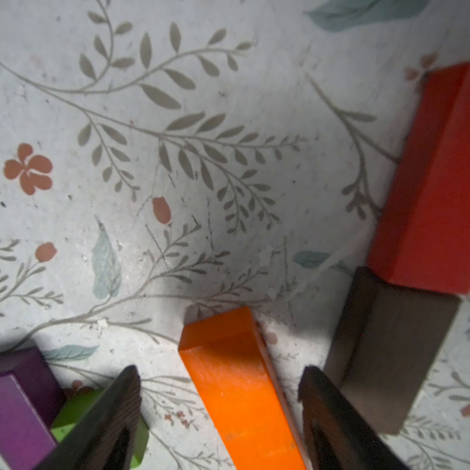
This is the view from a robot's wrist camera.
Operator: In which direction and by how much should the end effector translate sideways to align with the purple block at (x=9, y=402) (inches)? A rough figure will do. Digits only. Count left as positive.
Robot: 3
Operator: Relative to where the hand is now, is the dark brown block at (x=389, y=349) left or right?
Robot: right
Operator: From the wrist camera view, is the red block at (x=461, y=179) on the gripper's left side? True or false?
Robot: False.
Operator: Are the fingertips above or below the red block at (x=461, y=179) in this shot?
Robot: Below.
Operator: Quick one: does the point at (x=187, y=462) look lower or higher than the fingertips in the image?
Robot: Lower.
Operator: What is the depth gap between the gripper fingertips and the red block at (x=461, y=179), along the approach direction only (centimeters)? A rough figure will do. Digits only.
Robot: 1
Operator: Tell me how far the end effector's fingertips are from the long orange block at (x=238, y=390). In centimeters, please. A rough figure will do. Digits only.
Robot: 1
